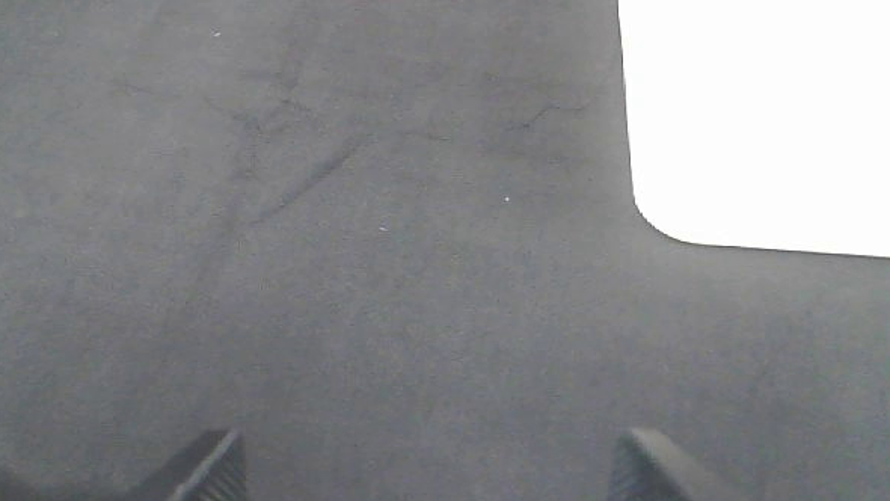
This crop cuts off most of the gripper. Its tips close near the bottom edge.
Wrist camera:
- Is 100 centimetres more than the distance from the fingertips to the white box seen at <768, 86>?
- Yes.
